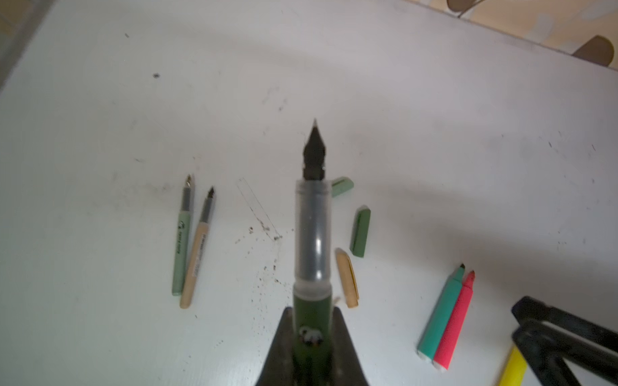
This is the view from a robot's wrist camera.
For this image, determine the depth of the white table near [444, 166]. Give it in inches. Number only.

13.1

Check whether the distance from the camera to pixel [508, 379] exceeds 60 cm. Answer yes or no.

no

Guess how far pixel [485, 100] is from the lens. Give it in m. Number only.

0.383

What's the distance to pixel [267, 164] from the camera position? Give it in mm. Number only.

290

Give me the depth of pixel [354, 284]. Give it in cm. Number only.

26.4

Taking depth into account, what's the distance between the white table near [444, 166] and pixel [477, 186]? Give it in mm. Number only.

58

